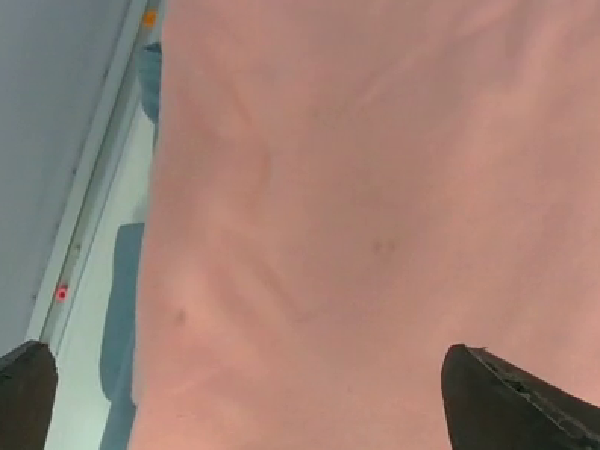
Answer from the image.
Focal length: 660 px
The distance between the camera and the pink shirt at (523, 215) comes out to 24.4 cm.
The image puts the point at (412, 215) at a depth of 25.3 cm.
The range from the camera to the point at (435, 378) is 24.3 cm.
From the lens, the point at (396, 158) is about 25.7 cm away.
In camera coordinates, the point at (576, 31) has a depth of 24.8 cm.
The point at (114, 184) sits 34.3 cm from the camera.
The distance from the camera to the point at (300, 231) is 26.1 cm.
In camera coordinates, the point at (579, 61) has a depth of 24.7 cm.
